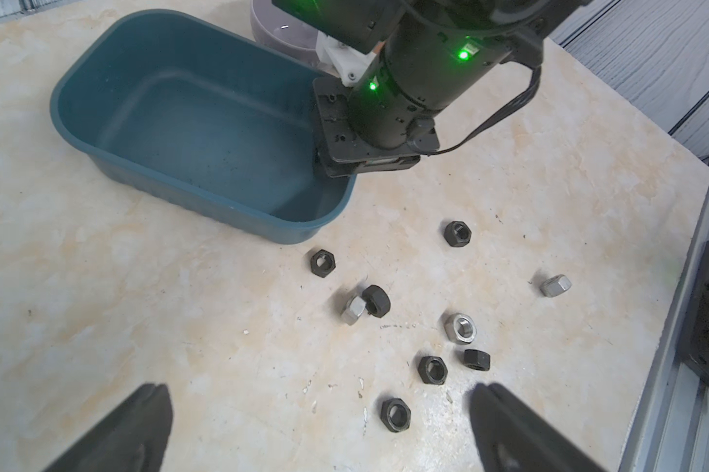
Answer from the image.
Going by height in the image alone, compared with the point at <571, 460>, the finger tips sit higher.
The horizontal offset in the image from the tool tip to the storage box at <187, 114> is 126 millimetres to the left.
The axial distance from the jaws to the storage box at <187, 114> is 276 millimetres.
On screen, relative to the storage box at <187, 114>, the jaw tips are lower.
